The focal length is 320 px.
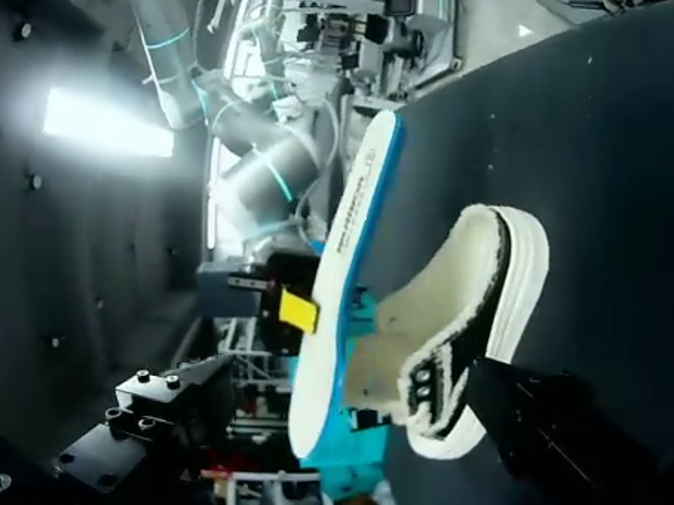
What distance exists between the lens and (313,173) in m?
0.455

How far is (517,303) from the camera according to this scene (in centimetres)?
20.0

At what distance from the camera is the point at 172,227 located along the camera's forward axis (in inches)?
188.84

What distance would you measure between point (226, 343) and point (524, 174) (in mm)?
4482

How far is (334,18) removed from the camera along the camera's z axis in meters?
3.050

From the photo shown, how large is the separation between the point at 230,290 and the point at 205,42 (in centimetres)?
442.4

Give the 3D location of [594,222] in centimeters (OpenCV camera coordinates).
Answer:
(16.3, -2.0, 14.9)

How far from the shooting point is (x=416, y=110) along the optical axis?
0.446m

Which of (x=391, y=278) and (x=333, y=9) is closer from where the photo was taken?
(x=391, y=278)

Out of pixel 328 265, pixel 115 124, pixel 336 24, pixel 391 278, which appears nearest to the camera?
pixel 328 265

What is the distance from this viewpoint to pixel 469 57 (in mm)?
1414

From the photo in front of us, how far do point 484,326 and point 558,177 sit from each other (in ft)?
0.399

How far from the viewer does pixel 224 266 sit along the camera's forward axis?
1980 mm

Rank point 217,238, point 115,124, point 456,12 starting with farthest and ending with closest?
point 217,238
point 115,124
point 456,12

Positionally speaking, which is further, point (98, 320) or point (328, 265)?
point (98, 320)

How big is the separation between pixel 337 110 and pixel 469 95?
1.140 m

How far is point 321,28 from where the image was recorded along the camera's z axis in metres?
2.868

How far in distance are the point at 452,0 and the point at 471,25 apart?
26.5cm

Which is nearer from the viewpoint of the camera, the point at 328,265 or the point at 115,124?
the point at 328,265

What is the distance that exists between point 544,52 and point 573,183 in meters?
0.119

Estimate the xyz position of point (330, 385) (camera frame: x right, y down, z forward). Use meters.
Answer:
(-0.004, 0.076, 0.168)

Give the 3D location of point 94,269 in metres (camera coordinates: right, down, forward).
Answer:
(-2.683, 0.186, 2.692)

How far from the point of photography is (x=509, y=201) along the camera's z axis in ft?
0.786
